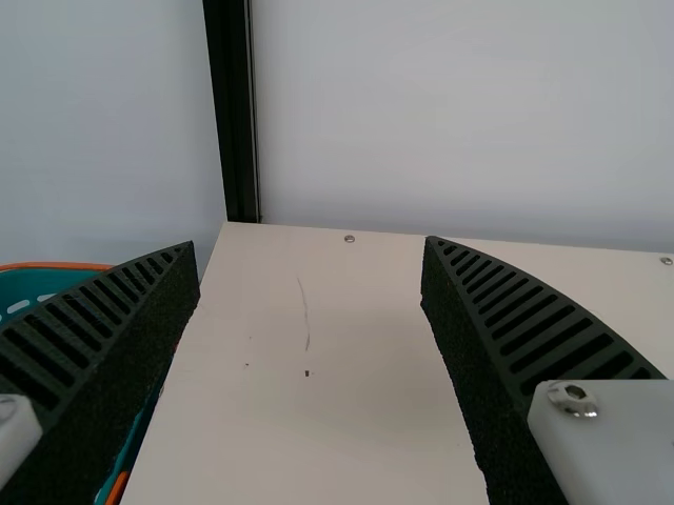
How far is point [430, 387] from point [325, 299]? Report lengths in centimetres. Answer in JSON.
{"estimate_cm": 14.4}

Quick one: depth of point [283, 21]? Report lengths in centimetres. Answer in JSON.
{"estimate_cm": 43.1}

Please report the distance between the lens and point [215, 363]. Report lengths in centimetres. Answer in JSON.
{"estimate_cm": 39.0}

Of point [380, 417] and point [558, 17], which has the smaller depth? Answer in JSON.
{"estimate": "point [380, 417]"}

